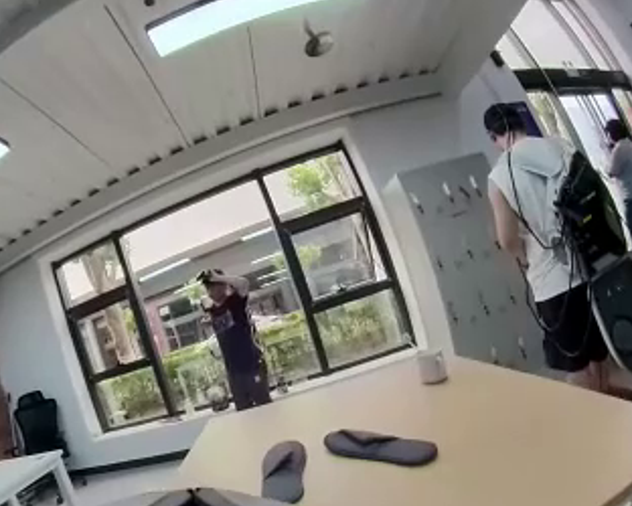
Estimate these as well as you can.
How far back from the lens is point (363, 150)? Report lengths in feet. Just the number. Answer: 9.8
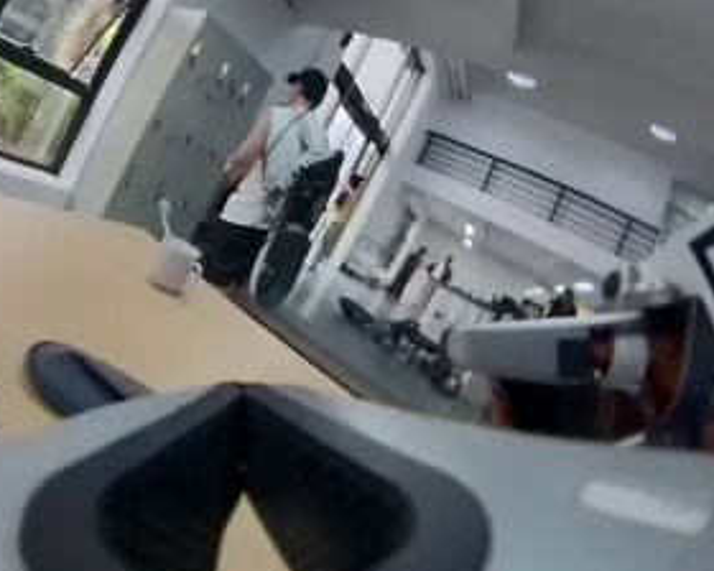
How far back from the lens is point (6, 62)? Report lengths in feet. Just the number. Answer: 4.3
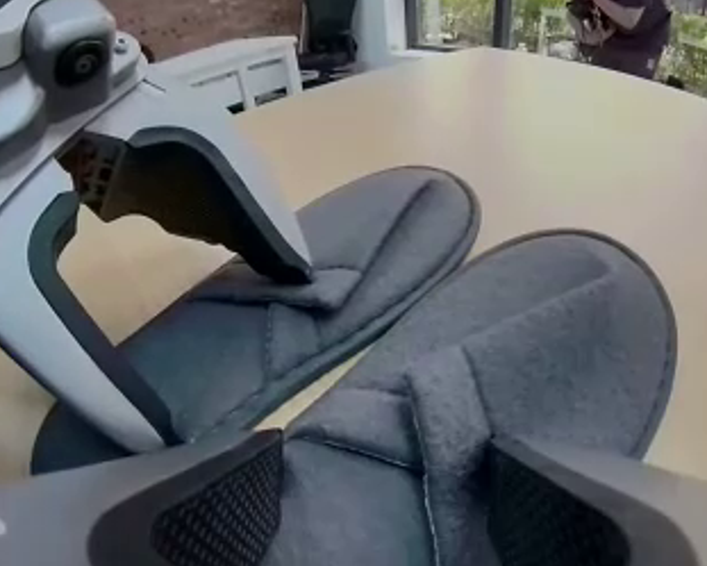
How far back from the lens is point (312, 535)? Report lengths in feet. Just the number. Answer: 0.3
